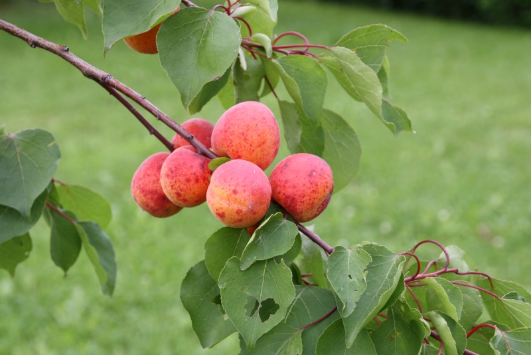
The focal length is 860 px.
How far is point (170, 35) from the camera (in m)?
0.580
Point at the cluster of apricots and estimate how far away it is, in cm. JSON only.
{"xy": [236, 175], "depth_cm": 54.8}
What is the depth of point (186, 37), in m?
0.582
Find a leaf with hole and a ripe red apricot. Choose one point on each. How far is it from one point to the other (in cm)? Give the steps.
Leaf with hole: pixel (255, 296), depth ≈ 53.8 cm
Ripe red apricot: pixel (302, 185), depth ≈ 56.3 cm
Gap in the image plane ≈ 7.5 cm
Depth gap = 56.3 − 53.8 = 2.5 cm
Straight-line distance = √(gap in the image plane² + depth gap²) = √(7.5² + 2.5²) = 7.9 cm
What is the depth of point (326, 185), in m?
0.576
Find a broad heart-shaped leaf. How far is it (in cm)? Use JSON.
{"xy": [196, 48], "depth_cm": 57.7}
